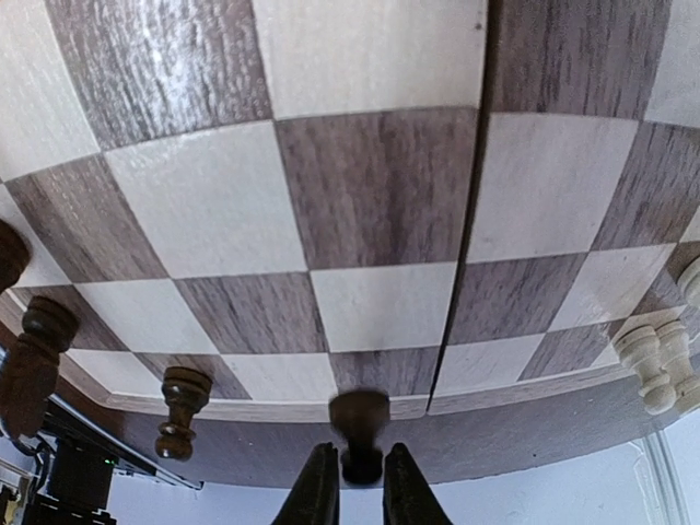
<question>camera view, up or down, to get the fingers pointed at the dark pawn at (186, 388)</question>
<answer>up</answer>
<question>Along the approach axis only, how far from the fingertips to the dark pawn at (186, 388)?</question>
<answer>~0.4in</answer>
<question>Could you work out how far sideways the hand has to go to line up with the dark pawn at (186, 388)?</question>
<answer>left 2.0in</answer>
